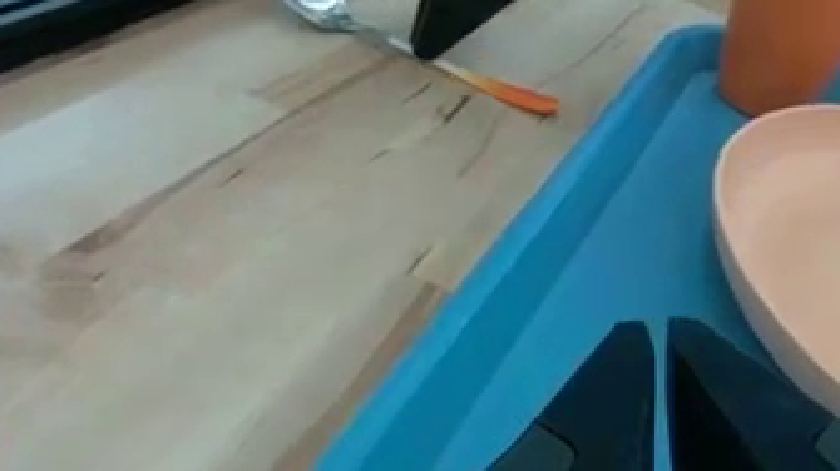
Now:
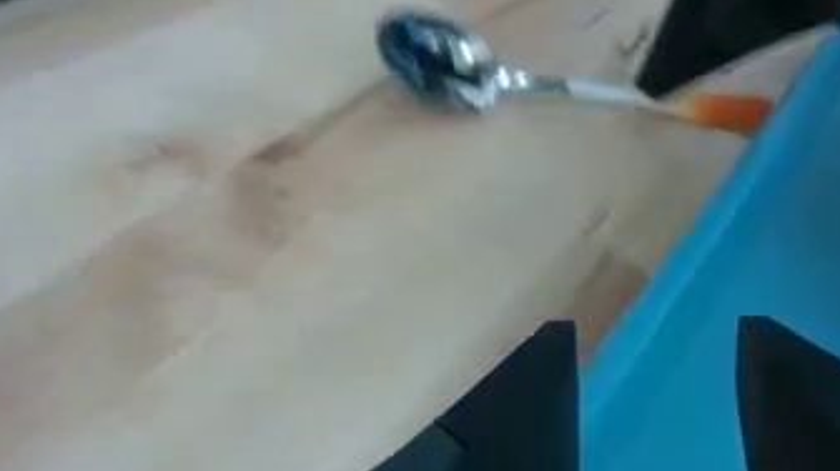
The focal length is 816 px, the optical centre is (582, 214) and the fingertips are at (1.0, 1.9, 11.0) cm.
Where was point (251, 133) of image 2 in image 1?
[66, 228]
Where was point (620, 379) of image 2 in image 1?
[409, 397]
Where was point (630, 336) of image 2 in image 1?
[424, 354]
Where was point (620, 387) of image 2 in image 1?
[409, 404]
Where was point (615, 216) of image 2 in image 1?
[439, 249]
